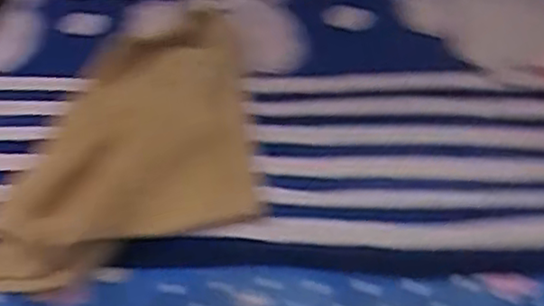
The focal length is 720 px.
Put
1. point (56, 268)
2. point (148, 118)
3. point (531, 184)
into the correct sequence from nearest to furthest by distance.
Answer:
point (56, 268) → point (531, 184) → point (148, 118)

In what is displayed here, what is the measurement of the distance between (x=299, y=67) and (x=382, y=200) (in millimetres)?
438

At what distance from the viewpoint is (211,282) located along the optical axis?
1005mm

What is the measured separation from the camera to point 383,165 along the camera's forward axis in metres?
1.161

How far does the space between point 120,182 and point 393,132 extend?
46.8 cm

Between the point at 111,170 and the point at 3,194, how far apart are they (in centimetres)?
21.6

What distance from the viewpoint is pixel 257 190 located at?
110.6cm

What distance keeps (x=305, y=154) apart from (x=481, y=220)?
307mm

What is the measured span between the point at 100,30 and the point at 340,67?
1.865 ft

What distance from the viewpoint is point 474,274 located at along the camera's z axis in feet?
3.173

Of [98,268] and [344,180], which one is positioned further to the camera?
[344,180]

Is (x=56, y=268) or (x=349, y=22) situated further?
(x=349, y=22)

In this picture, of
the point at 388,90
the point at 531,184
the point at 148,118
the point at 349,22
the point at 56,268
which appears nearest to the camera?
the point at 56,268

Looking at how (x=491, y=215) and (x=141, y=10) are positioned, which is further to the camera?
(x=141, y=10)

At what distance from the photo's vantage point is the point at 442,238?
1011mm

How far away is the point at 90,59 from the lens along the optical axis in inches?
56.40

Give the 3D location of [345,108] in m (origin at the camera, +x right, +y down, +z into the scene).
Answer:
(0.132, -0.080, 1.287)

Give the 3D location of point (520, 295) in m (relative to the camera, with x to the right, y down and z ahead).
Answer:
(0.331, 0.191, 0.960)

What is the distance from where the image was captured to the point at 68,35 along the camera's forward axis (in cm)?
159.4

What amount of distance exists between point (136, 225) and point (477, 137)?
0.572 meters

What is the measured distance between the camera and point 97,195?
1.069 m

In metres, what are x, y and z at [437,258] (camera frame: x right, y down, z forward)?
(0.229, 0.146, 0.991)

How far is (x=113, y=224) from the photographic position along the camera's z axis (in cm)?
108.9
